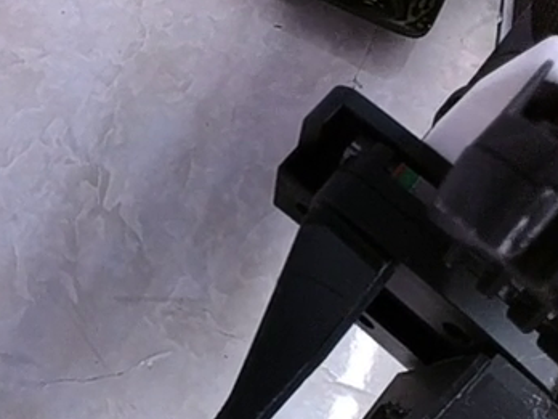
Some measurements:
1. depth check: pixel (311,333) vs pixel (239,183), which is farther
1: pixel (239,183) 2: pixel (311,333)
1: pixel (239,183)
2. Based on this photo, what's the distance between pixel (470,387) and pixel (427,251)?
1: 4.8 centimeters 2: 3.0 centimeters
2: 3.0 centimeters
3. Tell me if pixel (384,203) is nearer to the camera than 20 centimeters.
1: Yes 2: No
1: Yes
4. How far would I have to move to get from pixel (84,47) to pixel (31,405) in a straight line?
1: 22.4 centimeters 2: 6.7 centimeters 3: 12.2 centimeters
1: 22.4 centimeters
5. Quick one: depth of pixel (84,47)?
1: 75.7 centimeters 2: 166.4 centimeters 3: 34.5 centimeters
3: 34.5 centimeters
6. camera to pixel (31,405) longer than camera to pixel (427,251)?
1: No 2: Yes
2: Yes
